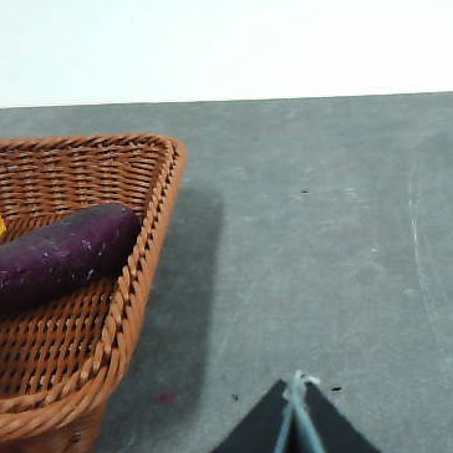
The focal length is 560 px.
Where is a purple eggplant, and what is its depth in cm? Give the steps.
Location: (56, 259)
Opposite edges: (11, 241), (36, 303)
Apparent size = √((36 - 11)² + (303 - 241)²) = 67 px
Actual size ≈ 3.8 cm
Depth = focal length · actual size / apparent size = 560 · 3.8 / 67 = 31.8 cm
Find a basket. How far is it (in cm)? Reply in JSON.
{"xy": [54, 359], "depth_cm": 30.4}
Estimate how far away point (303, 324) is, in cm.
34.3
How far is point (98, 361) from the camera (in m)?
0.219
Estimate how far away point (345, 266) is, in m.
0.396
